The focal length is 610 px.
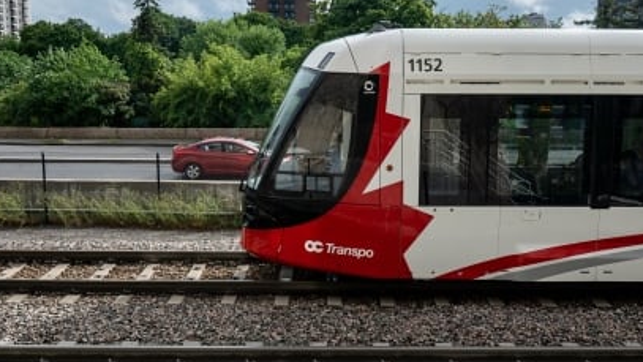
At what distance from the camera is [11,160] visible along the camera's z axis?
13.2 metres

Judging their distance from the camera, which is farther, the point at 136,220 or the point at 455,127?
the point at 136,220

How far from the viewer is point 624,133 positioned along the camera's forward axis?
6.80 m

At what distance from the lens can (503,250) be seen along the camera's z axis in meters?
6.95

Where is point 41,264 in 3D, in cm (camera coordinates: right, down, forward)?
(-392, 117, 885)

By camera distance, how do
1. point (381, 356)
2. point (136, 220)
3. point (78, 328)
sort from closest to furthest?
point (381, 356)
point (78, 328)
point (136, 220)

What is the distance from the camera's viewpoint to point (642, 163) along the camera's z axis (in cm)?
685

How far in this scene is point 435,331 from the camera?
644cm

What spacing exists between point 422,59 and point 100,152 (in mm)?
22713

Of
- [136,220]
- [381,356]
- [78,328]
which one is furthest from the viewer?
[136,220]

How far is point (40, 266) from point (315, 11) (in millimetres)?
34499

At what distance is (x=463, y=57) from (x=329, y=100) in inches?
61.8

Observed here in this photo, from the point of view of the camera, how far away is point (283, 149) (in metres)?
7.03

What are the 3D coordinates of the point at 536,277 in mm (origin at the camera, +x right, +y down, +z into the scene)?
(2476, 1101, 7010)

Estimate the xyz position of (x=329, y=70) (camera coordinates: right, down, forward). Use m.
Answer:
(0.10, -1.25, 6.88)

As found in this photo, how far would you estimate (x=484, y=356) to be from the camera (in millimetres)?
5612

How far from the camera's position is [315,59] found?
7385 millimetres

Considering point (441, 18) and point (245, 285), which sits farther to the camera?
point (441, 18)

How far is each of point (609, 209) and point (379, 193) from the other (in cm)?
262

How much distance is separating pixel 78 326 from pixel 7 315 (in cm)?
97

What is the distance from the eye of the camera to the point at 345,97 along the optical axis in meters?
6.85

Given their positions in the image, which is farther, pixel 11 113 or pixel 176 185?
pixel 11 113

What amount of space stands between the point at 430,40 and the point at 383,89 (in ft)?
2.55
